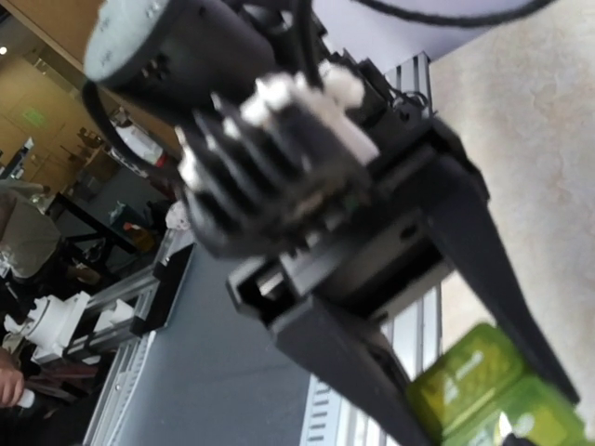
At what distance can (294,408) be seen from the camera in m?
0.419

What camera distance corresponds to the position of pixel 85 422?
0.715m

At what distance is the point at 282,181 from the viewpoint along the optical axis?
8.5 cm

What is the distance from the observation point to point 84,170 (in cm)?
458.9

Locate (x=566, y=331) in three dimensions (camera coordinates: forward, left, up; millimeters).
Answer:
(291, -186, -73)

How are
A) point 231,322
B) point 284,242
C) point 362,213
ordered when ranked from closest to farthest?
point 284,242 → point 362,213 → point 231,322

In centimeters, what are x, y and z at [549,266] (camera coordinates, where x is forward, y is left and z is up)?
(33.0, -19.4, -3.2)

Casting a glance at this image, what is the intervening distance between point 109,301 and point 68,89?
4576 mm

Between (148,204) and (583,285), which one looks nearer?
(583,285)

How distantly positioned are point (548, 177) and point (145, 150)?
0.734m

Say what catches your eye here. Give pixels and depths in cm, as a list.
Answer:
- containers (469, 375): 14.5 cm

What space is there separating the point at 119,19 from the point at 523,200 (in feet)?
1.133

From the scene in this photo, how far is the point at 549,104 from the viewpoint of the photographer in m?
0.426

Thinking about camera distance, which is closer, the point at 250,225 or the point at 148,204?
the point at 250,225

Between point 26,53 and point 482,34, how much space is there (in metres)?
5.152

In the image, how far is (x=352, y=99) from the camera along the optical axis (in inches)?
5.10

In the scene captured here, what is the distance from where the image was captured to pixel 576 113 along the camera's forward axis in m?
0.394

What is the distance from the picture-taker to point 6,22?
169.53 inches
